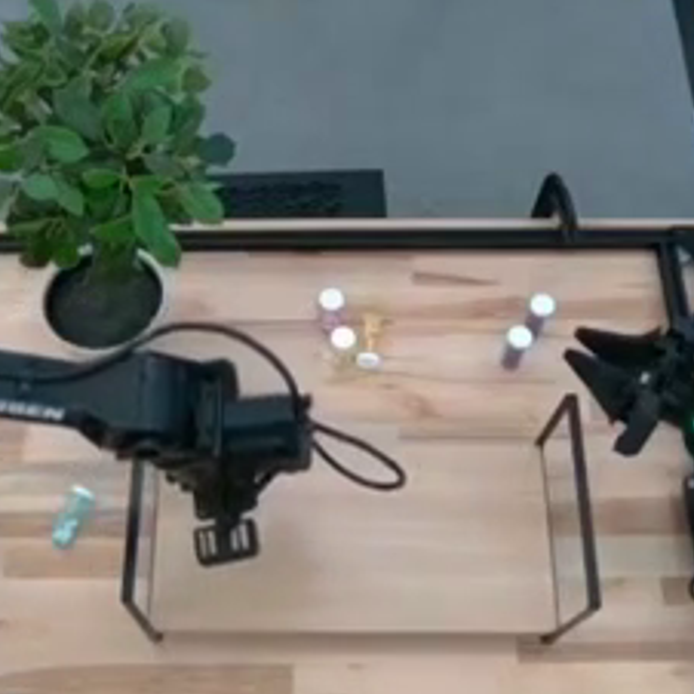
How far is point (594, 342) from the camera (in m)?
0.96
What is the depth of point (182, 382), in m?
0.74
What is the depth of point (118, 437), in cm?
72.3
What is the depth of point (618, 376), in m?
0.88
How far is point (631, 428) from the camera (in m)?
0.85
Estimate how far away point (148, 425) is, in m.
0.71
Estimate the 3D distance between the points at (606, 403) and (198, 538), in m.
0.39
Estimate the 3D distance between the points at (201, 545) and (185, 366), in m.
0.20
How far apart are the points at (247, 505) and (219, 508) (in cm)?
2.5
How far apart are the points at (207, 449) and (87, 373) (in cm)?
10.9
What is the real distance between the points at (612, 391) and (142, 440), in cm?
44.7
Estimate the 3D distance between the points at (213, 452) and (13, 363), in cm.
16.2
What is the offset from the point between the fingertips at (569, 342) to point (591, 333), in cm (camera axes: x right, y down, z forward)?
2.4, -0.9, 1.0
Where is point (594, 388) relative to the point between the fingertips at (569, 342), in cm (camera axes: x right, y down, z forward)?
1.4, 4.4, -3.2
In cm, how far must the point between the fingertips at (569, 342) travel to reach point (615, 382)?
6.5
